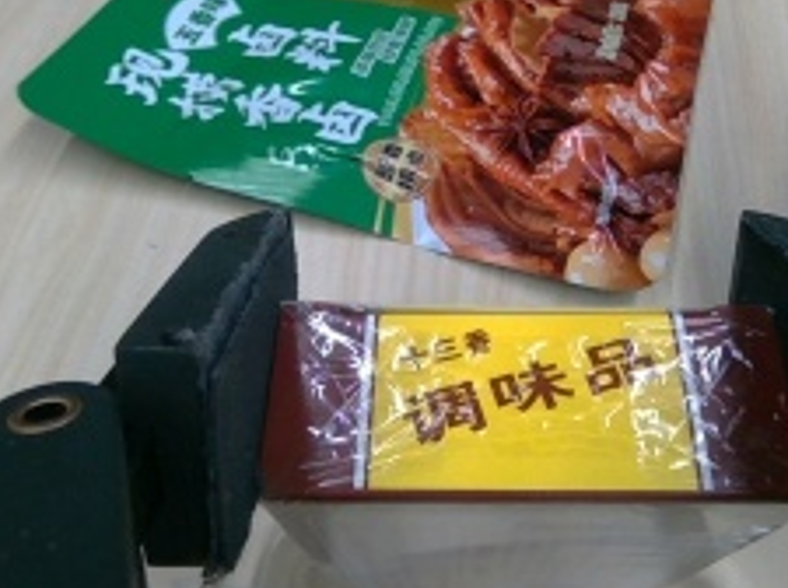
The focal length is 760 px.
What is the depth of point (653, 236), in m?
0.249
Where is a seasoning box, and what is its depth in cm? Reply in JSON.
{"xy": [527, 460], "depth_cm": 8.2}
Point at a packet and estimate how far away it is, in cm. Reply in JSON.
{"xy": [418, 85], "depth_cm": 28.5}
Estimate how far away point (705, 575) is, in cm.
19.9
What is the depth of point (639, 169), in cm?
26.5
